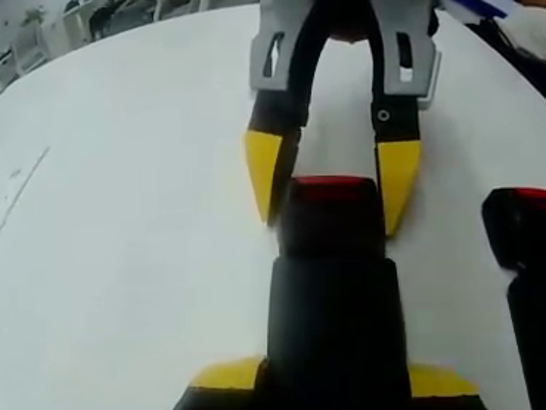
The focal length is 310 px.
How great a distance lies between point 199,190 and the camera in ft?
0.651

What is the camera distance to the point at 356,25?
6.59 inches

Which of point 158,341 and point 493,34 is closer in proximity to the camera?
point 158,341

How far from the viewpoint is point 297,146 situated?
17.5 cm

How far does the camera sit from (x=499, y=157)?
190mm

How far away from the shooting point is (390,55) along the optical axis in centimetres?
13.3

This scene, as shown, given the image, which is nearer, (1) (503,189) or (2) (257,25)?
(1) (503,189)

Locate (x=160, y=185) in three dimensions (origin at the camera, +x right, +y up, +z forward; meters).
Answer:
(-0.079, 0.014, 0.208)

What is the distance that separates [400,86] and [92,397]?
0.218 meters

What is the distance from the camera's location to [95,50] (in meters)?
0.520

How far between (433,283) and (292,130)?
0.354ft

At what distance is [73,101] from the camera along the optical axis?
0.354 metres

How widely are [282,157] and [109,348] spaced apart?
0.451 ft

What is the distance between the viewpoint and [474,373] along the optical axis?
0.103 m

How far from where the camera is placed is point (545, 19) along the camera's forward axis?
55.0 centimetres

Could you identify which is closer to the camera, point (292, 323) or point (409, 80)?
point (292, 323)

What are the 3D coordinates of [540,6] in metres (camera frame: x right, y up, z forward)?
(0.807, 0.671, 0.567)

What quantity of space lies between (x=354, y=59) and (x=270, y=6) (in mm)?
186

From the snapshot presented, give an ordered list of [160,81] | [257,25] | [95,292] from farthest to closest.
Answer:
1. [257,25]
2. [160,81]
3. [95,292]

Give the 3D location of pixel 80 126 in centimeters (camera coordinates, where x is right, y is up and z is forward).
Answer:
(-21.9, 8.8, 29.5)

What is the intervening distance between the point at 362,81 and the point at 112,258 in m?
0.255

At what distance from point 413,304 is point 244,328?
8.1 centimetres

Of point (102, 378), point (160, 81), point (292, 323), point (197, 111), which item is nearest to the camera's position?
point (292, 323)
